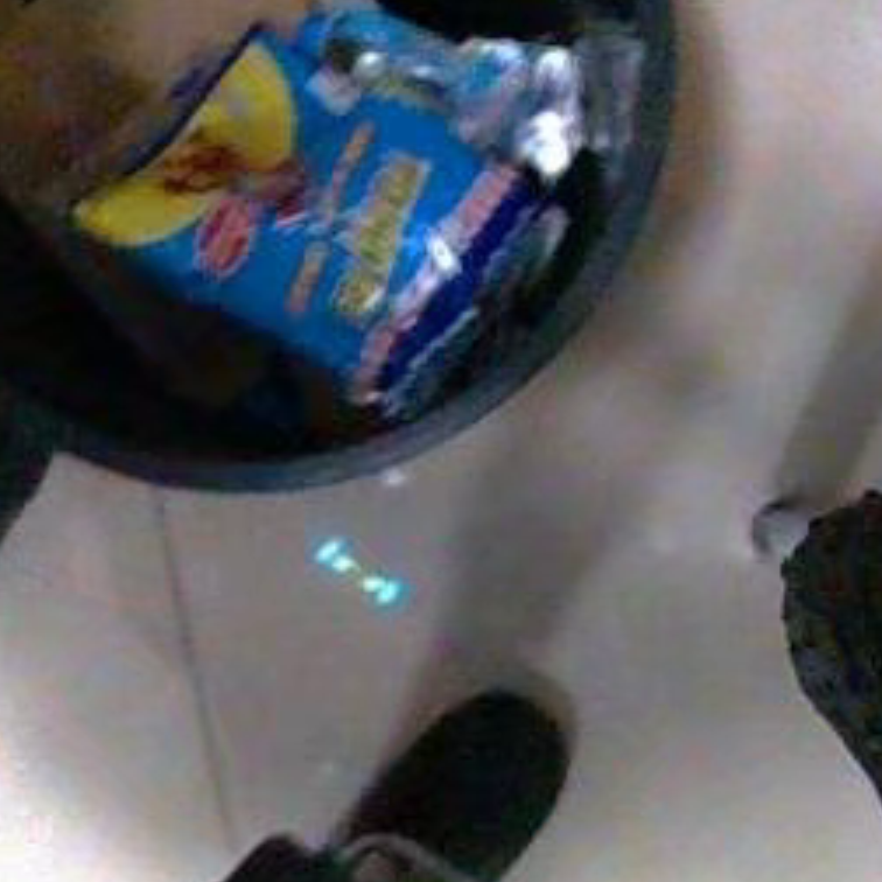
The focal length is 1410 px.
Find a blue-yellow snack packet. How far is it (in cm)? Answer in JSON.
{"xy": [320, 211], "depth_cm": 51.2}
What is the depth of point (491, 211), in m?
0.50
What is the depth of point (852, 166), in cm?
60.2
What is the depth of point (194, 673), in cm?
64.6
